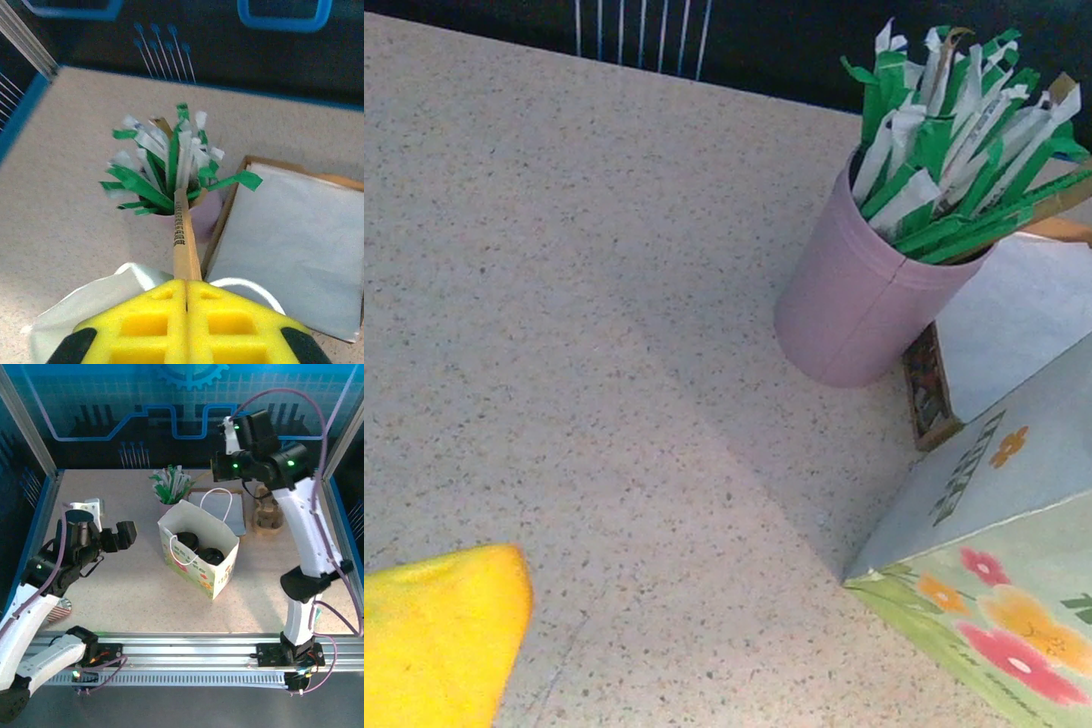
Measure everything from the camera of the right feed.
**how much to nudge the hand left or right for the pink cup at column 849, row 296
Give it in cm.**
Right: 1.7 cm.

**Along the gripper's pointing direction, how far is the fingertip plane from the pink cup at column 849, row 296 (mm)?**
Roughly 276 mm.

